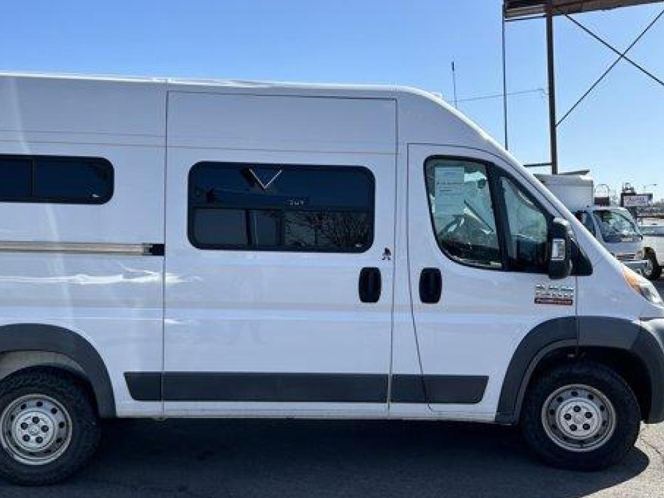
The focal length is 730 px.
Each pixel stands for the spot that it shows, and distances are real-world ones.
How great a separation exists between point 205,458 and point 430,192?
250 cm

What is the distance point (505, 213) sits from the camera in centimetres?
489

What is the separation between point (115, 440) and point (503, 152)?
364 centimetres

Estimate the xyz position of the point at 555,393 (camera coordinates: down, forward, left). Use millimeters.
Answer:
(979, 5005, -1508)

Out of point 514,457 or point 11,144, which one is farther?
point 514,457

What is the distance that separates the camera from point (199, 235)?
463 centimetres

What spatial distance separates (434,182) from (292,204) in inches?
37.3

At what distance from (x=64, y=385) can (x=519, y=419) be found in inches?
121

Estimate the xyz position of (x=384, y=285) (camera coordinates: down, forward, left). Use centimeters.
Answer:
(24, 473, -33)

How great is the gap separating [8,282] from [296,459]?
236 centimetres

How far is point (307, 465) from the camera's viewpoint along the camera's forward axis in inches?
201

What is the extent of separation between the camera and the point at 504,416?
4.88m

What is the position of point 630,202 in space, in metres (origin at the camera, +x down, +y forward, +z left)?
(-1.85, 30.22, -11.97)

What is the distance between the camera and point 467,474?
498cm

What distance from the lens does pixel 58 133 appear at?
452 centimetres

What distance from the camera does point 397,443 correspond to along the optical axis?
5.65m

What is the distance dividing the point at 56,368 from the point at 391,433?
2.72 meters

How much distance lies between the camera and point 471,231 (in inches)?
192

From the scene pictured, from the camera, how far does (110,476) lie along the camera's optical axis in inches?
189
